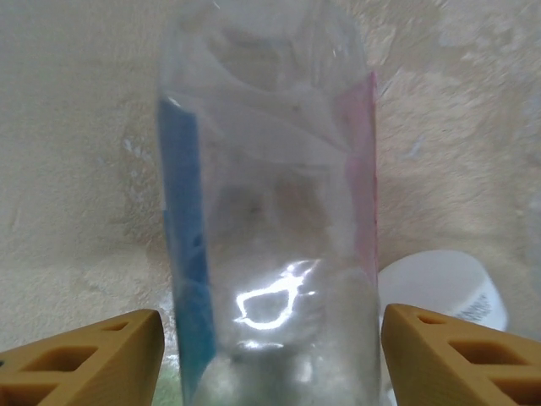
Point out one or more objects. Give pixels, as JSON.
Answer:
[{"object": "clear bottle", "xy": [270, 169]}]

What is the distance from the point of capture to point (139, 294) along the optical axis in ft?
0.400

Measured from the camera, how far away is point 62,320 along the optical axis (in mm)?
119

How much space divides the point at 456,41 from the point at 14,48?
0.520 ft

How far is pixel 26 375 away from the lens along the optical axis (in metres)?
0.060

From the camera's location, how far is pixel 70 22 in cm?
10.9

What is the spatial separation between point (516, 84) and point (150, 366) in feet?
0.547

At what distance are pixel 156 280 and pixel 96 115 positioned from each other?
6.2 centimetres

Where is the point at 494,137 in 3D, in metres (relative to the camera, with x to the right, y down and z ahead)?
(0.094, -0.026, 0.134)

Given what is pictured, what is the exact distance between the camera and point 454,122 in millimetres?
131

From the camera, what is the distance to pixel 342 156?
121 millimetres

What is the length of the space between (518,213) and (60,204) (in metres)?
0.182

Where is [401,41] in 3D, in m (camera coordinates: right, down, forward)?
(0.051, -0.061, 0.124)

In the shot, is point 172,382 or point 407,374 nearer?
point 407,374

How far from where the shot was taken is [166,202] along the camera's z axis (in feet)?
0.382

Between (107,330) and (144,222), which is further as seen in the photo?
(144,222)

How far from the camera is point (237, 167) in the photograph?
0.108 m
